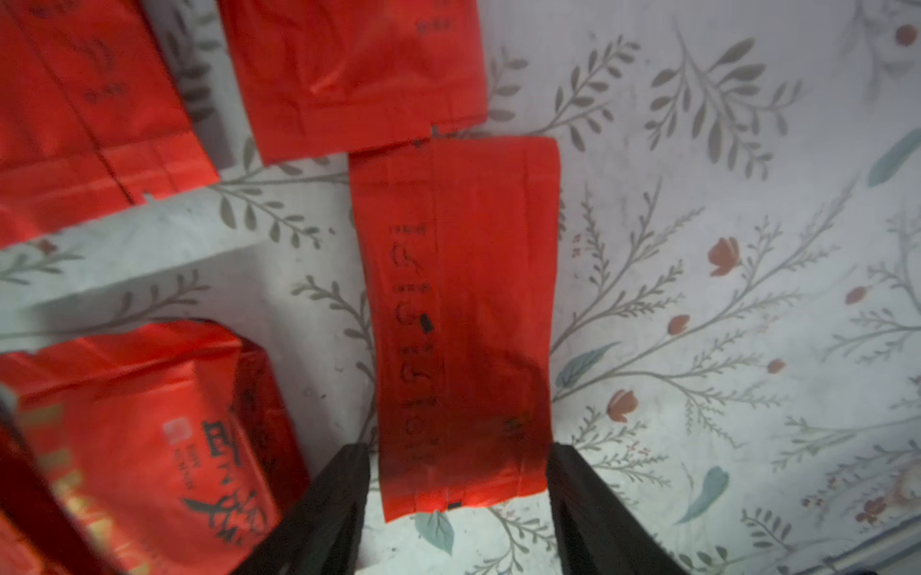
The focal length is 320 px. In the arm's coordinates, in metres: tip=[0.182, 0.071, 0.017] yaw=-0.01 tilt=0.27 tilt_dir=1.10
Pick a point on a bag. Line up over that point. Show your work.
Bag: pixel (455, 204)
Going straight down, the gripper lands at: (459, 465)
Gap right in the picture ≈ -0.002 m
Gap up in the picture ≈ 0.070 m
Picture right, in the arm's axes = (cos(yaw), sin(yaw)) = (cos(-0.01), sin(-0.01)) = (1.000, -0.010)
Picture up, in the arm's axes = (-sin(yaw), cos(yaw)) = (0.010, 1.000)
Move = gap right × picture right + gap up × picture up = -0.002 × (1.000, -0.010) + 0.070 × (0.010, 1.000) = (-0.001, 0.070) m
New position = tip + move = (0.182, 0.071) + (-0.001, 0.070) = (0.181, 0.141) m
Length of the move = √((-0.001)² + 0.070²) = 0.070 m
Lined up before the move (within 0.02 m)? 0.070 ≥ 0.02, so no
